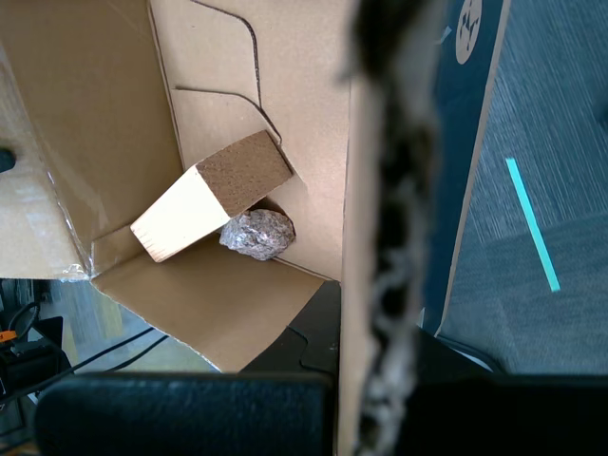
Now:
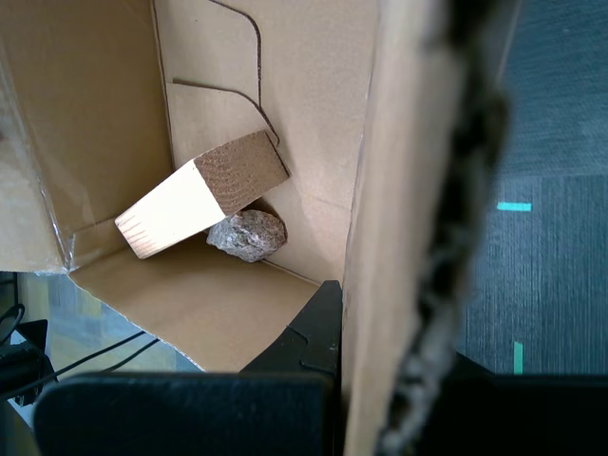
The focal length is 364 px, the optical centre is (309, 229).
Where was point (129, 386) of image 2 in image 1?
on the gripper
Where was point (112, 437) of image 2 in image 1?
on the gripper
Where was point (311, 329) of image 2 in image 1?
on the gripper
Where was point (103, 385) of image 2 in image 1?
on the gripper
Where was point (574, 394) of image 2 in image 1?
on the gripper
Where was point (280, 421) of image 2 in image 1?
on the gripper
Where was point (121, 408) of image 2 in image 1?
on the gripper
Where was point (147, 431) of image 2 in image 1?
on the gripper
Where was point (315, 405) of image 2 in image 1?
on the gripper
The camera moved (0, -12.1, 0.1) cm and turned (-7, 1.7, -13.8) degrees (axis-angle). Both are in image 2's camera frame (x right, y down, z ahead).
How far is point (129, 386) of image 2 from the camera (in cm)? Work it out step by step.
Match in image 1: it moves with the camera, so can't triangulate
Depth by eye: about 3.2 cm
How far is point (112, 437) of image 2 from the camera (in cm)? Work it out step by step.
Match in image 1: it moves with the camera, so can't triangulate
Depth by eye: about 3.4 cm
